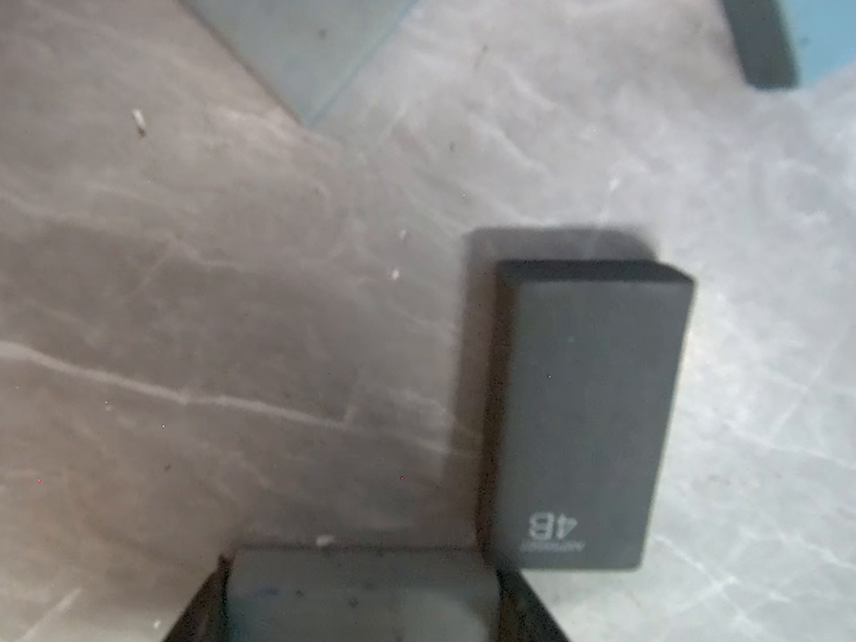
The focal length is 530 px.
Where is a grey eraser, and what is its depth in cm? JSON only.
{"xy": [590, 322], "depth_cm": 7.1}
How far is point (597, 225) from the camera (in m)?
0.08
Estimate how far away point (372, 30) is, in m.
0.06
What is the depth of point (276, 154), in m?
0.07
